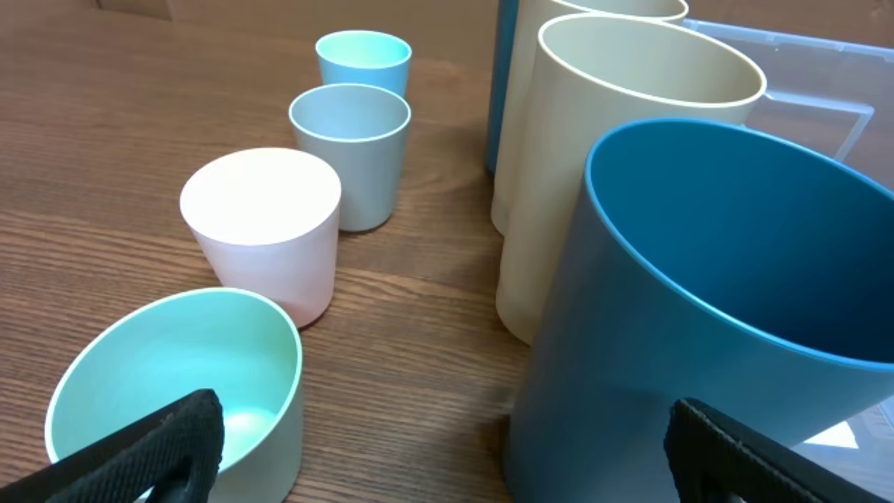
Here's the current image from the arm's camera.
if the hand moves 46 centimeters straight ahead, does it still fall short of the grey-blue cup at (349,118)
Nope
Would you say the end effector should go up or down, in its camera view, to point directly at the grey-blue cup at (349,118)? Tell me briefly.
Direction: up.
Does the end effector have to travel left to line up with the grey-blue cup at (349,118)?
Yep
